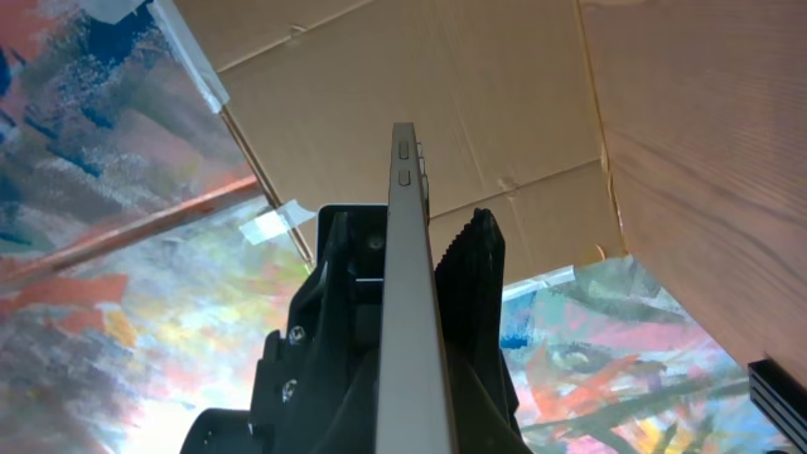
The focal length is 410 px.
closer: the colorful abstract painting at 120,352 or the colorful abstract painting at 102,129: colorful abstract painting at 102,129
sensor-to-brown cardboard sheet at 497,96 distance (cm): 67.2
